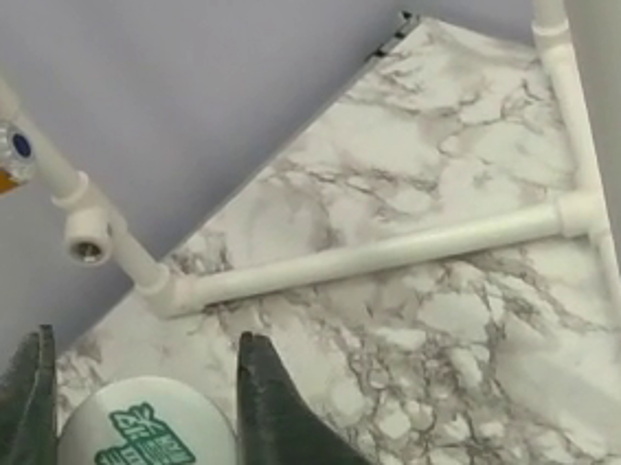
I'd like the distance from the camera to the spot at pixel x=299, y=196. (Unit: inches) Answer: 31.9
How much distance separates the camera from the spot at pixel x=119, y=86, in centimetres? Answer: 75.2
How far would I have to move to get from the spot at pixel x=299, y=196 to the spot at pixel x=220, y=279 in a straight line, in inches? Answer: 4.8
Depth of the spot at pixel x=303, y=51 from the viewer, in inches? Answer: 34.7
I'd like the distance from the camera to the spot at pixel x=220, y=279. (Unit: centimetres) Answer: 74.3
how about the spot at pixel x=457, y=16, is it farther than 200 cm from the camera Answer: no
